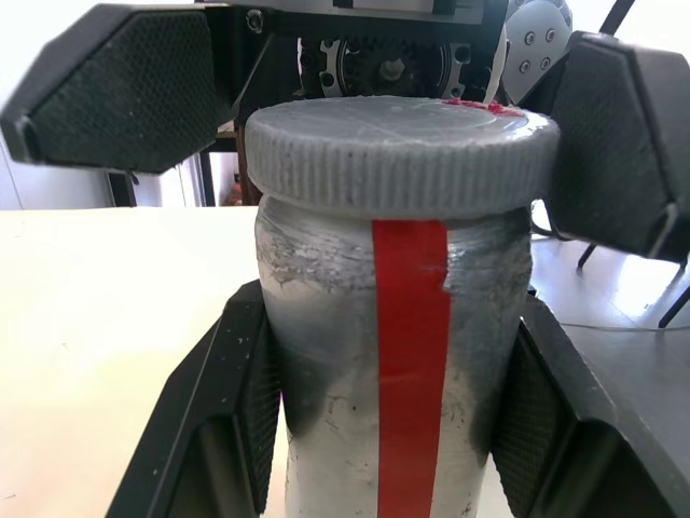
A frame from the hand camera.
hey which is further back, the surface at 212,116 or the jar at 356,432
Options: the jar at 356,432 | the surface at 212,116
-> the surface at 212,116
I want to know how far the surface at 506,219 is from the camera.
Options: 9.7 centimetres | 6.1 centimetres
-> 6.1 centimetres
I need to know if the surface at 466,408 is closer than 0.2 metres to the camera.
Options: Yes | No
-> Yes
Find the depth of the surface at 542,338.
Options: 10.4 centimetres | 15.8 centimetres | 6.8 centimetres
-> 6.8 centimetres
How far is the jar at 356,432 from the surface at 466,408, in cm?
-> 1.8 centimetres.
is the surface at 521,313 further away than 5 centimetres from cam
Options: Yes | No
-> Yes
